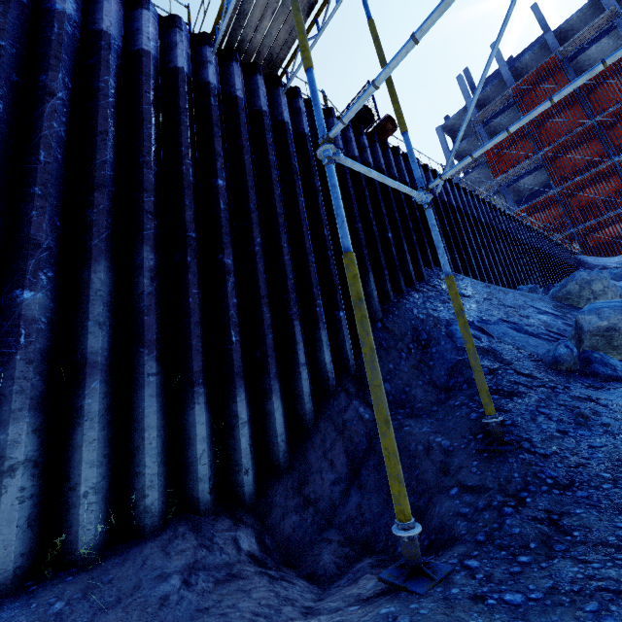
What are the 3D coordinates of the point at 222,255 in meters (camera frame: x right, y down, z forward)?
(-1.24, -0.78, 4.32)

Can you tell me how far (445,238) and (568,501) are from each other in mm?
8080

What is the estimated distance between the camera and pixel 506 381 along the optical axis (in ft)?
12.7

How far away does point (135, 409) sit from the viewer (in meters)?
3.18

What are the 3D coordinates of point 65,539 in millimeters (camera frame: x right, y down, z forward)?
(-2053, 1915, 2602)

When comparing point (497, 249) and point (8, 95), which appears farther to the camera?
point (497, 249)

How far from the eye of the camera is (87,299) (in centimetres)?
319

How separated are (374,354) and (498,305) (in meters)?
5.39

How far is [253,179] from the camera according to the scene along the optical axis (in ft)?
16.9

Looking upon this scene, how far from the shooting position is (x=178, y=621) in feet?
6.18

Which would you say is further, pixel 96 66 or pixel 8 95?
pixel 96 66

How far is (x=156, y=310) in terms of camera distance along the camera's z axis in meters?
3.58

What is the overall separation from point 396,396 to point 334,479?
1550mm

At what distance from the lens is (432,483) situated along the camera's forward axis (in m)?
2.88

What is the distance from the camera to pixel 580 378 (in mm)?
3775

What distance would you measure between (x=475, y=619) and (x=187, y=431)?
2.91m

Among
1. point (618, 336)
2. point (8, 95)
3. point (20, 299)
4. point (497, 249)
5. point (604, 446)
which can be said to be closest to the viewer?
point (604, 446)

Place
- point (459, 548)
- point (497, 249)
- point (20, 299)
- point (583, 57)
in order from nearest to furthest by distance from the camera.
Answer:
point (459, 548)
point (20, 299)
point (497, 249)
point (583, 57)

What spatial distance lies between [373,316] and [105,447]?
4504 mm

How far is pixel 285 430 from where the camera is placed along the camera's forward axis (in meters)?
4.06

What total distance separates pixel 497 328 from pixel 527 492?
3.58 m

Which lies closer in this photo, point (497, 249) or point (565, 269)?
point (497, 249)

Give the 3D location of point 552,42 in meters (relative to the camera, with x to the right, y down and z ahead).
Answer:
(23.14, -25.75, 29.80)
